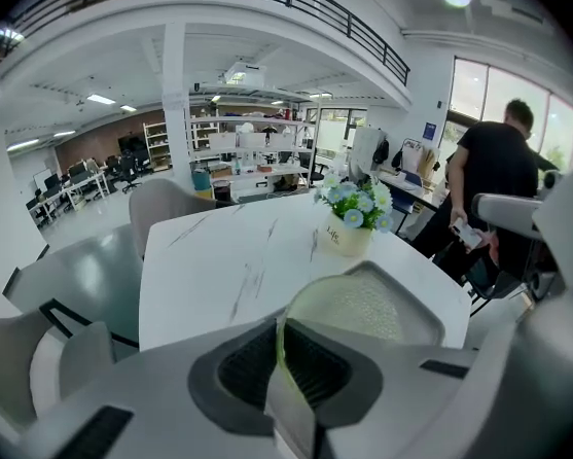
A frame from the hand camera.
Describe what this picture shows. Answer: A wide-angle view from a gripper shows a white table with a pot of blue and white flowers and a grey tray, in a bright open office with shelves, desks, chairs and a person in dark clothes on the right.
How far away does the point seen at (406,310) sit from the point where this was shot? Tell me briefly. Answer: 23.6 cm from the camera.
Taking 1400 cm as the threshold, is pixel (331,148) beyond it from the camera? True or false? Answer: false
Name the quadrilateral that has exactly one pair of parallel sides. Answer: A trapezoid (or trapezium).
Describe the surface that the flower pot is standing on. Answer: It stands on a white tabletop with grey marble-like veins.
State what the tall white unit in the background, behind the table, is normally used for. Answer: Shelves like that are used for storing and organising things.
